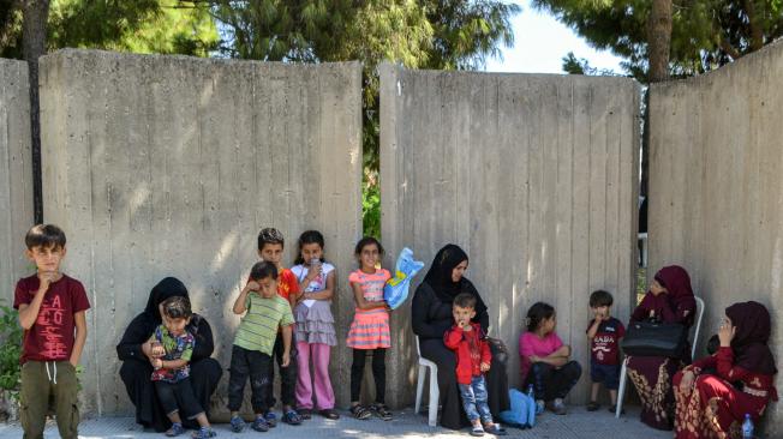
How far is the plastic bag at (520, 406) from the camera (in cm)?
548.8
